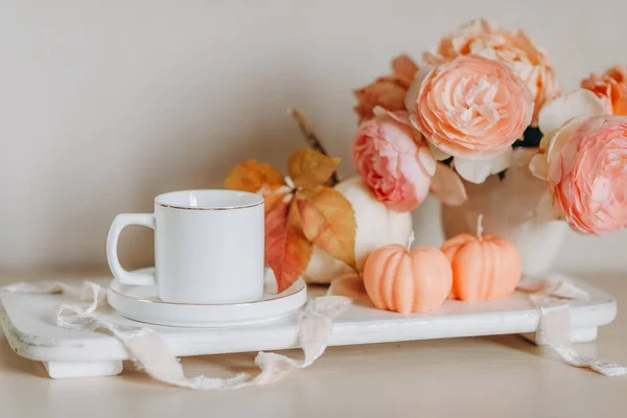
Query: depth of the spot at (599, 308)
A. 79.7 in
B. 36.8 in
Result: B. 36.8 in
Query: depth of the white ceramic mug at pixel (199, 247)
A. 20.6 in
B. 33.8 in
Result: B. 33.8 in
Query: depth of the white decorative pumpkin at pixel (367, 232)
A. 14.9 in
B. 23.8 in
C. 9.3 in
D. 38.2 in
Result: D. 38.2 in
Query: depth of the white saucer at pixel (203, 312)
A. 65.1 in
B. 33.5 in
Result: B. 33.5 in
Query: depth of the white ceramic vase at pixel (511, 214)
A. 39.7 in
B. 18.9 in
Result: A. 39.7 in
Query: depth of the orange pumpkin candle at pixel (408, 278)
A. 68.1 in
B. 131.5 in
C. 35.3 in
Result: C. 35.3 in
